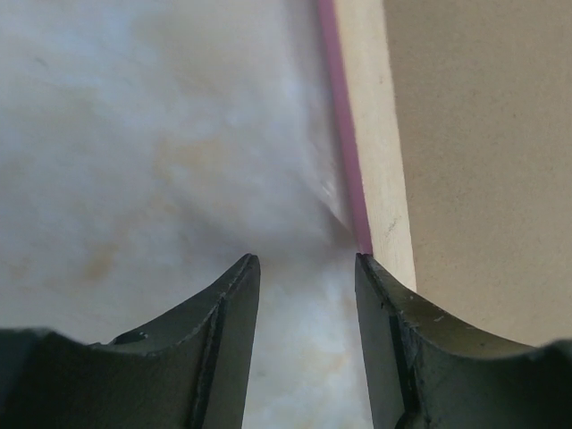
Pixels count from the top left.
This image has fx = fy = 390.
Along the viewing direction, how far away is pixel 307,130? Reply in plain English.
In camera coordinates, pixel 307,130 has a depth of 5.5in.
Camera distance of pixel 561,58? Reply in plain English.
In this image, the depth of pixel 561,58 is roughly 5.6in.
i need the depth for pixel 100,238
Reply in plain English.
From where the picture was taken, pixel 100,238 is about 5.6in away.
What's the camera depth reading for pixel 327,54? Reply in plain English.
From the look of it, pixel 327,54 is 5.2in from the camera.
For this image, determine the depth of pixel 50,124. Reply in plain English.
The distance between the lens and pixel 50,124 is 5.0in.
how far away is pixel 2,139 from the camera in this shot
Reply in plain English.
In camera coordinates, pixel 2,139 has a depth of 5.0in.
